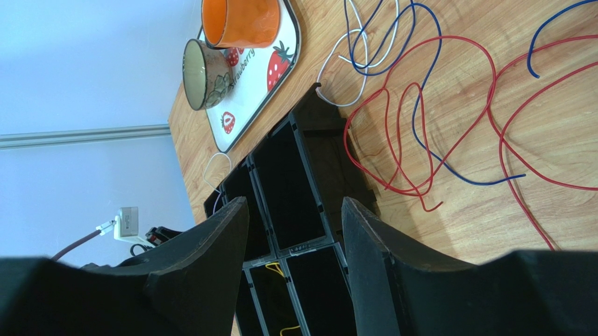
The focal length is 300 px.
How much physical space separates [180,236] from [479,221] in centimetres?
25.5

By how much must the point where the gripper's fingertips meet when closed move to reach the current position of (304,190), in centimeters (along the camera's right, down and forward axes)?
(1.4, 1.6, 27.5)

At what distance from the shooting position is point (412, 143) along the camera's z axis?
296 millimetres

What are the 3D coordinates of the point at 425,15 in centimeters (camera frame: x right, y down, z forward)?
(11.6, -13.6, 26.7)

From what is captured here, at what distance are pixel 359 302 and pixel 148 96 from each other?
0.917m

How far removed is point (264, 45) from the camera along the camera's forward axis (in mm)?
456

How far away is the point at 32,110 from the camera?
751mm

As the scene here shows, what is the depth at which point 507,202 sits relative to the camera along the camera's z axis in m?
0.237

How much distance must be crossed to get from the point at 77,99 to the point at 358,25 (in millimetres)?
771

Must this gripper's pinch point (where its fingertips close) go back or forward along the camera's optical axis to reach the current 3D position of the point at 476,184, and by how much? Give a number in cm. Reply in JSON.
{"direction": "forward", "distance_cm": 10.3}

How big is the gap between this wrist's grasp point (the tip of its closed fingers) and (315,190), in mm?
150

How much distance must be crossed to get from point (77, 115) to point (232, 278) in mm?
947

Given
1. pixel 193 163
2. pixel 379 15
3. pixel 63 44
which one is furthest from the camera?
pixel 193 163

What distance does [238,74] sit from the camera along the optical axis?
22.02 inches

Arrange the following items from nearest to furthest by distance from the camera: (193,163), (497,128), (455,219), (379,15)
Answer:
(497,128)
(455,219)
(379,15)
(193,163)

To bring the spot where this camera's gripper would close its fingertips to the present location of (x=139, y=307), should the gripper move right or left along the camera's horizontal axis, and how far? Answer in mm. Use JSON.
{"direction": "left", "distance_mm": 27}

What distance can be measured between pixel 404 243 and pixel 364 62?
0.283m

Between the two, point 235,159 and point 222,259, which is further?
point 235,159

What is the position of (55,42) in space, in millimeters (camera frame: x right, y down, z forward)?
(-475, -247, 591)

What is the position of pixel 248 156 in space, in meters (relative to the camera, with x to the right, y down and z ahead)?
(-0.064, -0.015, 0.413)

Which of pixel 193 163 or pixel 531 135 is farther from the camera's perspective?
pixel 193 163

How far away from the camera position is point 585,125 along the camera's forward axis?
0.638 feet

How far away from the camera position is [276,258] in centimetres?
37.9

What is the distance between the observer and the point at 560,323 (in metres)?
0.030

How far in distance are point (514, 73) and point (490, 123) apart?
39mm

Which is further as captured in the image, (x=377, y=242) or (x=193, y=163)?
(x=193, y=163)

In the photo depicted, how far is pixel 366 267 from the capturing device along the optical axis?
0.092 metres
